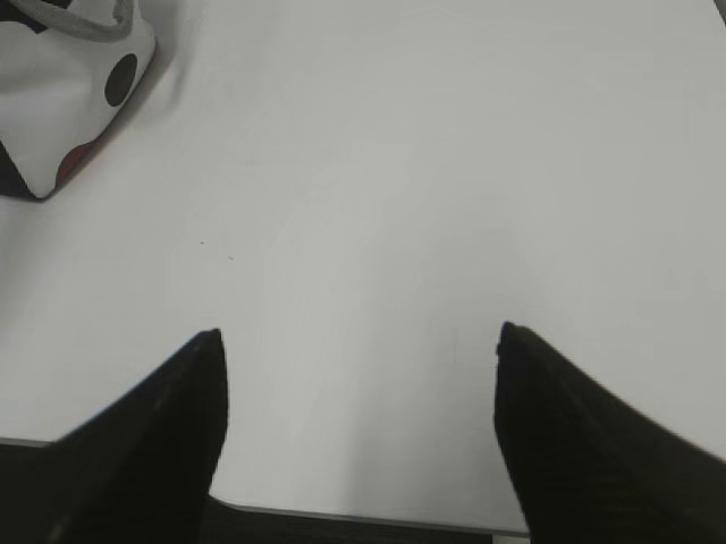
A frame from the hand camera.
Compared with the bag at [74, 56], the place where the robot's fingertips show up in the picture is lower.
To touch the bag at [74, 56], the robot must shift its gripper 20.6 centimeters to the left, 3.3 centimeters up and 34.6 centimeters forward.
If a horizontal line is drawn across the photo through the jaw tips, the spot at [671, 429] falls below it.
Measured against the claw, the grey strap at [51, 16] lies left.
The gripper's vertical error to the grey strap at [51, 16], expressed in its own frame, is 6.1 centimeters up.
